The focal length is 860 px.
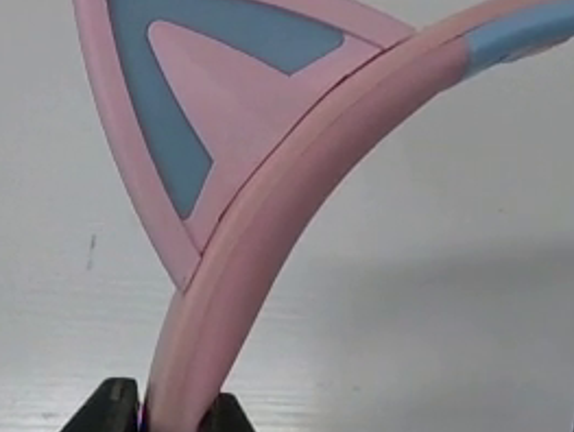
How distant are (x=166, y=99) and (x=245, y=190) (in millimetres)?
19

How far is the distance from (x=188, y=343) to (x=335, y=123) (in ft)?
0.131

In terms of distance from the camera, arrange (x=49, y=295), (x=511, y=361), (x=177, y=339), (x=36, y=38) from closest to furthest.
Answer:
1. (x=177, y=339)
2. (x=511, y=361)
3. (x=49, y=295)
4. (x=36, y=38)

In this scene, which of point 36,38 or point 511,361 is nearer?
point 511,361

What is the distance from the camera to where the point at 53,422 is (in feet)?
1.207

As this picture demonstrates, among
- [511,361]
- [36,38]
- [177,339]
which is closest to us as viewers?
[177,339]

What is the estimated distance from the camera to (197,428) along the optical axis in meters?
0.127

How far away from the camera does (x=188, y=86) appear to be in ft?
0.438

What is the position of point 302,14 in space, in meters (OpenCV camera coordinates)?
(0.002, -0.031, 0.137)

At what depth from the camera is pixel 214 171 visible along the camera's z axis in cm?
13.2

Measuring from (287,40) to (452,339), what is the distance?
24.7 centimetres

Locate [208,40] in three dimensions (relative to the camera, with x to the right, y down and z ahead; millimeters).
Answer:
(-12, -27, 135)

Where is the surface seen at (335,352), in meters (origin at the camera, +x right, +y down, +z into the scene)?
(0.020, 0.058, 0.364)

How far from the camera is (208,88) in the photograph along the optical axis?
0.439 feet

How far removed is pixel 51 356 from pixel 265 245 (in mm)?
274

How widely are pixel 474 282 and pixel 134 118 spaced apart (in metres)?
0.260

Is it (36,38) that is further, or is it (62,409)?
(36,38)

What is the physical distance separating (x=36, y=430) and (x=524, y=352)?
21.3cm

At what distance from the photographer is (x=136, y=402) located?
13.9 centimetres

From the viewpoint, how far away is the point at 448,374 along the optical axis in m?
0.357

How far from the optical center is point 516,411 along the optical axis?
35.1 centimetres

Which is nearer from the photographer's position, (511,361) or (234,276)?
(234,276)

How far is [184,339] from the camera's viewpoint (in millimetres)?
127
